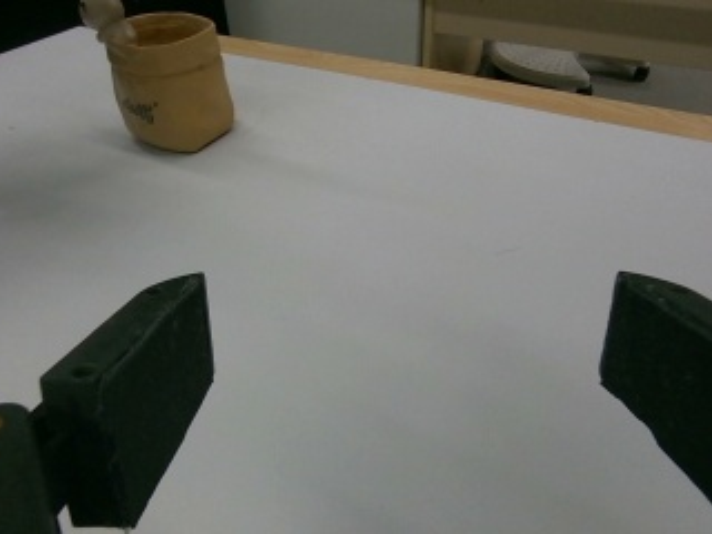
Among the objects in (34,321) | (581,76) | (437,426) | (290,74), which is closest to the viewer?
(437,426)

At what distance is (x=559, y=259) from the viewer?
254 millimetres

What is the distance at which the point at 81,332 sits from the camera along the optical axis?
0.755 ft

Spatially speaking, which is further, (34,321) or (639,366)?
(34,321)

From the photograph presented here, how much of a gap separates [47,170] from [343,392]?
0.28 metres

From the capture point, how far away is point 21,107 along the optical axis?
0.43 meters

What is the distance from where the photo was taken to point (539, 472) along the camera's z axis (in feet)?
0.56

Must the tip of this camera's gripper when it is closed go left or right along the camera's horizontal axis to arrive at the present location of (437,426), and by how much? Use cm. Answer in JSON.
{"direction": "right", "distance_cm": 2.1}

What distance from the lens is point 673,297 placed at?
0.277ft

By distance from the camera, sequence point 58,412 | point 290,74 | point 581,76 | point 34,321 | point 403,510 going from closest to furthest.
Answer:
point 58,412
point 403,510
point 34,321
point 290,74
point 581,76

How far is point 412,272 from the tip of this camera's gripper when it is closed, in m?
0.14

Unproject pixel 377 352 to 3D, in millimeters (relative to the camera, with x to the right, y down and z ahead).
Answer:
(9, 38, 215)

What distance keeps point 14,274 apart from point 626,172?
14.58 inches

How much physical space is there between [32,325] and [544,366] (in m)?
0.24

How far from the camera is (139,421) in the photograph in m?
0.07

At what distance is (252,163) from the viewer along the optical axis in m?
0.34

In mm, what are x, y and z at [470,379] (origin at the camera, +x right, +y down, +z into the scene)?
(48, 47, 202)

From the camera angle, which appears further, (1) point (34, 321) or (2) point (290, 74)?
(2) point (290, 74)

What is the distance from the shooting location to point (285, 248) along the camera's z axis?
27.0 centimetres

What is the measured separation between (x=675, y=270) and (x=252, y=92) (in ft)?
1.16

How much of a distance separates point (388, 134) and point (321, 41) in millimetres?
1357

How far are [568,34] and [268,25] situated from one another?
930 millimetres

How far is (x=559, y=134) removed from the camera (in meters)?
0.35

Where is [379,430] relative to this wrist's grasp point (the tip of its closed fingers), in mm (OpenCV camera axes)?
(-2, 57, 74)

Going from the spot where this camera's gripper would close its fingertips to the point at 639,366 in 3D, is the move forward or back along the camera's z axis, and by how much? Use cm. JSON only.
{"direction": "back", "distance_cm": 2.3}

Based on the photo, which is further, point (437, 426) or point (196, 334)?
point (437, 426)

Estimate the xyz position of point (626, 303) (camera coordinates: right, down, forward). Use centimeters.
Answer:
(5.2, 0.7, 9.2)
